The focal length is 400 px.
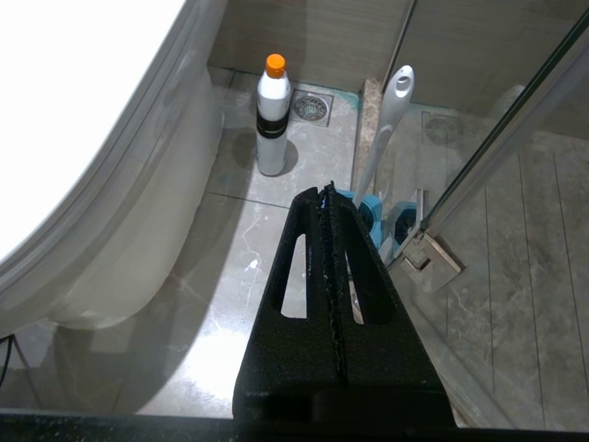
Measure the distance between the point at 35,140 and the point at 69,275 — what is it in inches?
4.79

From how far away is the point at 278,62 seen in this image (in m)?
0.62

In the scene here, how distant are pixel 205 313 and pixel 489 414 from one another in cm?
45.0

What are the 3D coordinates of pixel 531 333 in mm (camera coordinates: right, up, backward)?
(226, -107, -384)

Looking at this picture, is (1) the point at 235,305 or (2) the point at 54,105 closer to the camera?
(2) the point at 54,105

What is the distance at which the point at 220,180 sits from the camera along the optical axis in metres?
0.80

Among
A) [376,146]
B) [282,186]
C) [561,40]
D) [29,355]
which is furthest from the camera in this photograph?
[282,186]

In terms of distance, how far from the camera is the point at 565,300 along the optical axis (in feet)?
1.09

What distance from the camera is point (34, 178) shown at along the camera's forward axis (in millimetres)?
297

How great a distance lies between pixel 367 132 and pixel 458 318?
47.3 centimetres

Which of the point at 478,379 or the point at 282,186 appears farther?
the point at 282,186

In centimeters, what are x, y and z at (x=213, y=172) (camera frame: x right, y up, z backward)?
(-16.6, 10.0, -80.6)

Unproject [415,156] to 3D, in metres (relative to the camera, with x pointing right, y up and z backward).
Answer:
(0.151, 0.080, -0.501)

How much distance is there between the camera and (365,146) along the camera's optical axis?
81.7 centimetres

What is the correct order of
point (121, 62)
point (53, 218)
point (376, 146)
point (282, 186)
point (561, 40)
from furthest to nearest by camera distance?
1. point (282, 186)
2. point (376, 146)
3. point (121, 62)
4. point (53, 218)
5. point (561, 40)

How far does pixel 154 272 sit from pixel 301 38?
0.56 metres

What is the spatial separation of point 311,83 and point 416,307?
1.981 ft

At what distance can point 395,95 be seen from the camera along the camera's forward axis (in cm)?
40.4

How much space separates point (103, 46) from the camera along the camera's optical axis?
36.3 cm

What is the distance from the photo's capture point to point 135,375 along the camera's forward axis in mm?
628

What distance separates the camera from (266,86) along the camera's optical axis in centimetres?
62.7

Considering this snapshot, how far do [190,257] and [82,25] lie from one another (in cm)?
43.1
